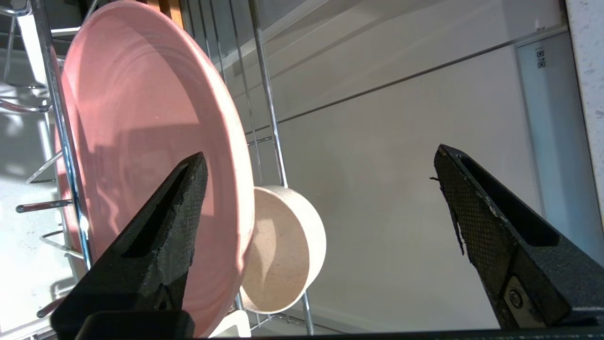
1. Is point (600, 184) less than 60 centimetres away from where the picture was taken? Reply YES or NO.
YES.
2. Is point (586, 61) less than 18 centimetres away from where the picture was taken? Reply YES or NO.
NO.
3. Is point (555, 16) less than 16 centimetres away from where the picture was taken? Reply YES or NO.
NO.
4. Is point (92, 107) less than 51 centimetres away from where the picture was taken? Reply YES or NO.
YES.
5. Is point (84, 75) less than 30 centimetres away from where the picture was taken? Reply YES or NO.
YES.
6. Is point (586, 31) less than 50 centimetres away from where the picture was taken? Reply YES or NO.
YES.
